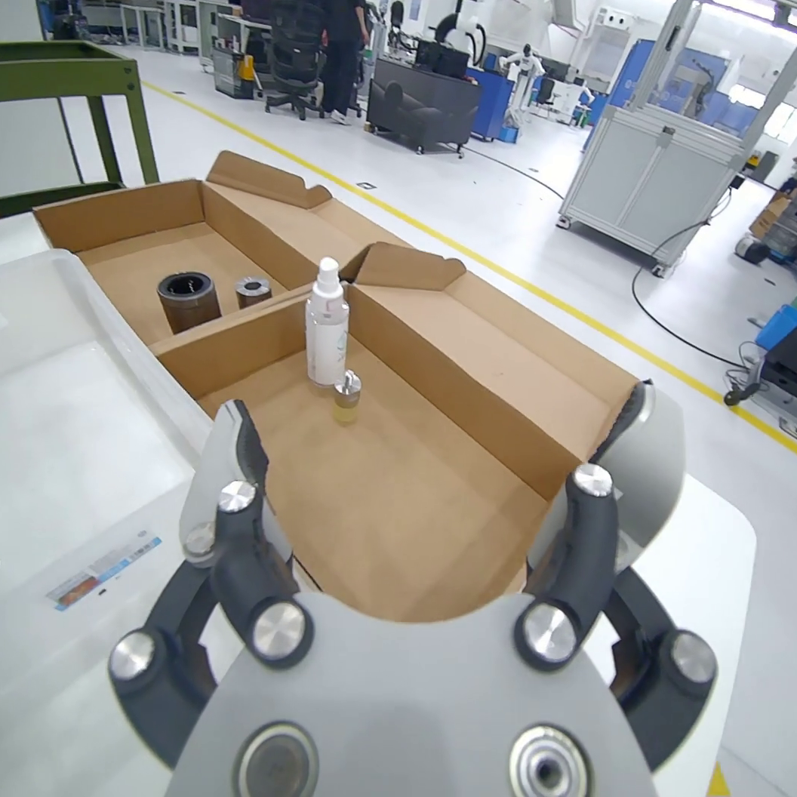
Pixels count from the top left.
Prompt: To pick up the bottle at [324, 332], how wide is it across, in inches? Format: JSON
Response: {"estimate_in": 1.6}

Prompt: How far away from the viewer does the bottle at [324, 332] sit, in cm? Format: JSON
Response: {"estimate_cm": 34.1}

